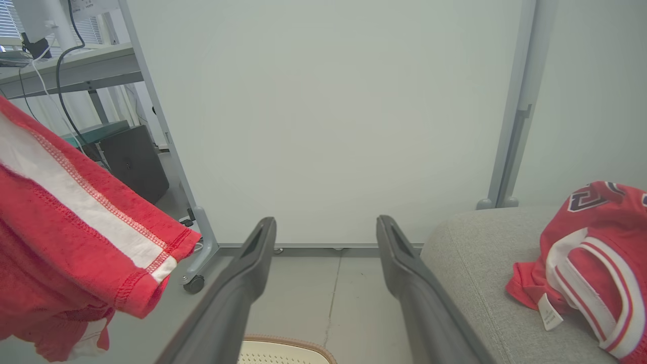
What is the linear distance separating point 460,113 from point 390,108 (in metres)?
0.182

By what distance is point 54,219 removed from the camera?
0.154 meters

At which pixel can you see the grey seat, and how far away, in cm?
(475, 273), 35.3 cm

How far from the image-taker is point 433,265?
1.474 feet

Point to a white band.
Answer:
[88,207]

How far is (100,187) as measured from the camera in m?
0.179

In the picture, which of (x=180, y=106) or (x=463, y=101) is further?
(x=180, y=106)

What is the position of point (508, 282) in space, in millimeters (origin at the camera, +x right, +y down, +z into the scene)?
(227, 98, 300)

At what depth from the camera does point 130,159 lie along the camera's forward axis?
1.421 m

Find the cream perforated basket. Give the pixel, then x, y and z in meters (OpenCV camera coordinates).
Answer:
[288, 349], at (-0.071, 0.293, 0.495)

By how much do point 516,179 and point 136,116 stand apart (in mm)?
3570

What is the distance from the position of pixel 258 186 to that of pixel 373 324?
0.541m

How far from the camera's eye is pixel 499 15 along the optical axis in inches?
21.05

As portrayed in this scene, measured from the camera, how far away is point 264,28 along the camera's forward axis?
0.604m

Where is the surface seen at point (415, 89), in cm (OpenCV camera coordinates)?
(23.3, -29.0, 62.9)

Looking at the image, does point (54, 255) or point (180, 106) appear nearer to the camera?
point (54, 255)

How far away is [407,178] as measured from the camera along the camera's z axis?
0.743m

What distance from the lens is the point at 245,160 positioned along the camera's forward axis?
0.779 metres

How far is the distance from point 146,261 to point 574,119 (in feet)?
3.015

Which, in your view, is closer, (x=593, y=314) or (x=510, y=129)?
(x=593, y=314)

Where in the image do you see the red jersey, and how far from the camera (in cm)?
(592, 268), 22.9 cm
